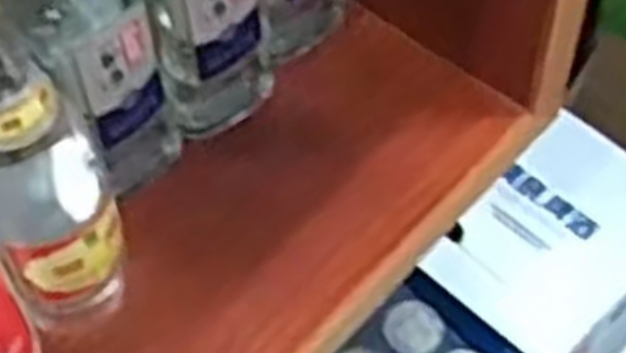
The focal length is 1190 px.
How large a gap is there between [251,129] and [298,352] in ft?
0.57

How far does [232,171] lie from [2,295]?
0.653 feet

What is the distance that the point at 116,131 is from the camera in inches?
25.88

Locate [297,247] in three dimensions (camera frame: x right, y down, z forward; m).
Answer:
(-0.009, 0.042, 0.705)

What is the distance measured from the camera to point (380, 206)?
724 millimetres

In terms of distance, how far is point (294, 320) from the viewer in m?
0.67

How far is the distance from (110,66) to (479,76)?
24.7cm

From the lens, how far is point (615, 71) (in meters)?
1.48

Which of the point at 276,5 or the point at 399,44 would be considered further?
the point at 399,44

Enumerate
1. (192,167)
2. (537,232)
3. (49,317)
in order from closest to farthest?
(49,317) → (192,167) → (537,232)

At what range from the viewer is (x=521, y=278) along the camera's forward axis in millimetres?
1112

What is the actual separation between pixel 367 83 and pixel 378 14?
0.05m

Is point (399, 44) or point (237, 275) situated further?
point (399, 44)

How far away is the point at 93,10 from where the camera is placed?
63.6cm

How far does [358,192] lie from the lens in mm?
733

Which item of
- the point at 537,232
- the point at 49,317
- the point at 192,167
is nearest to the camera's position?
the point at 49,317

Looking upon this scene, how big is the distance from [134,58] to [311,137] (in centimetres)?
16.7

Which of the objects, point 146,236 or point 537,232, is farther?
point 537,232

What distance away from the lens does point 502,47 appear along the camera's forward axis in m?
0.72

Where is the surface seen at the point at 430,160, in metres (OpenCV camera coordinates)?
(0.073, -0.010, 0.738)

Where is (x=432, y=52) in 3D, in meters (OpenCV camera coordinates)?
(0.077, -0.080, 0.766)

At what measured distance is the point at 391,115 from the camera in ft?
2.50
